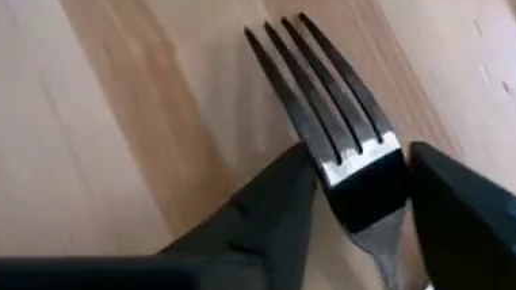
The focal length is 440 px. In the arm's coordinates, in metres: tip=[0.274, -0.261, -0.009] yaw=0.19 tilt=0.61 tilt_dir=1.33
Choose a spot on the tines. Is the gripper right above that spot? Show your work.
Tines: at (337, 107)
Spot straight below the gripper: (359, 162)
Error right in the image ≈ -0.010 m
Error up in the image ≈ 0.011 m
Image right, in the arm's axes = (cos(yaw), sin(yaw)) = (cos(0.19), sin(0.19)) = (0.982, 0.189)
Image up, in the arm's axes = (-sin(yaw), cos(yaw)) = (-0.189, 0.982)
Move = error right * image right + error up * image up = -0.010 * (0.982, 0.189) + 0.011 * (-0.189, 0.982) = (-0.012, 0.009) m
New position = tip + move = (0.274, -0.261) + (-0.012, 0.009) = (0.262, -0.252) m
Length of the move = sqrt((-0.012)^2 + 0.009^2) = 0.015 m
Lined up (within 0.02 m)? 0.015 < 0.02, so yes
